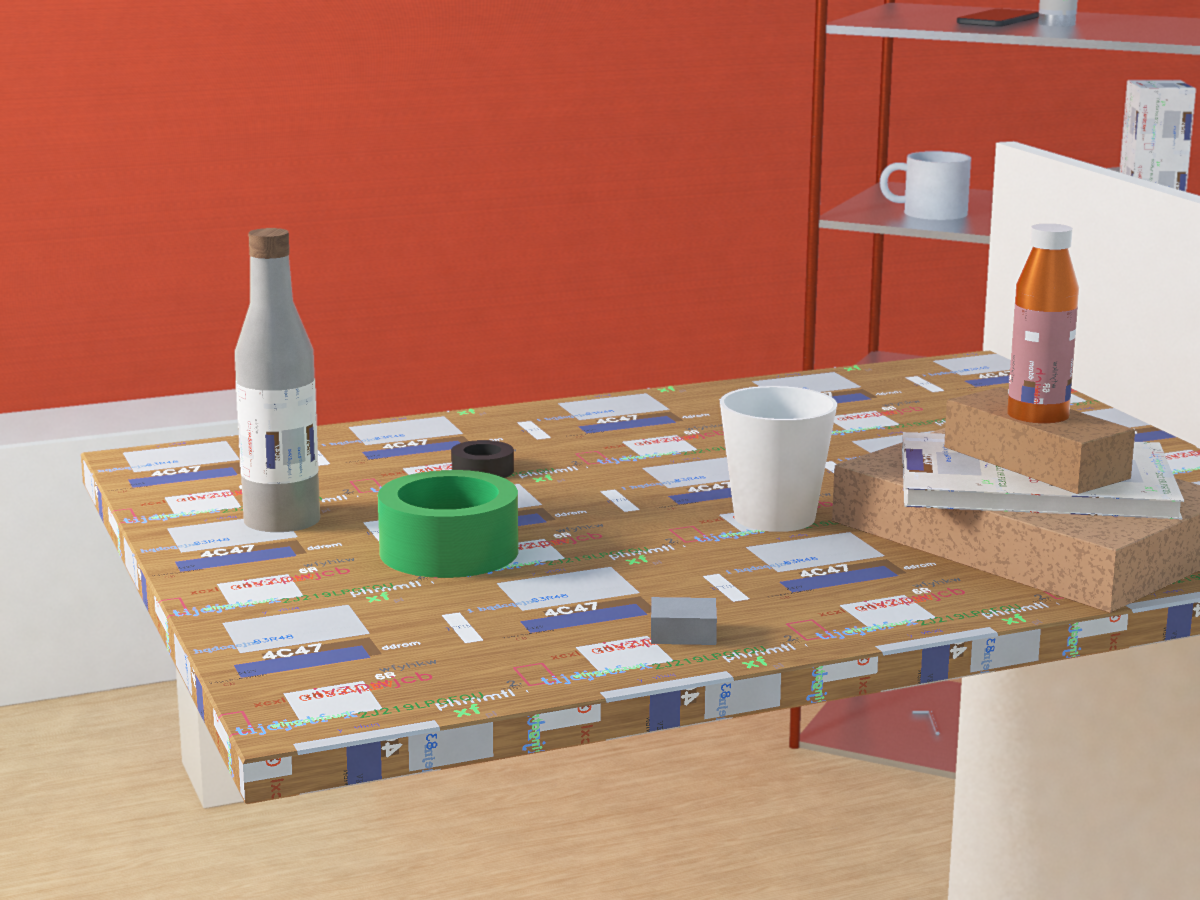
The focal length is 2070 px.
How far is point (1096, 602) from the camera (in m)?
1.469
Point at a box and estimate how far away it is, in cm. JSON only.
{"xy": [1040, 447], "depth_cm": 153.5}
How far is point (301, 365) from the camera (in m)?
1.580
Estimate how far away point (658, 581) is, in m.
1.517
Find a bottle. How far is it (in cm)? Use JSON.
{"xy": [1044, 329], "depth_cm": 152.4}
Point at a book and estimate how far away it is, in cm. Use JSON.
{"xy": [1017, 492], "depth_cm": 151.8}
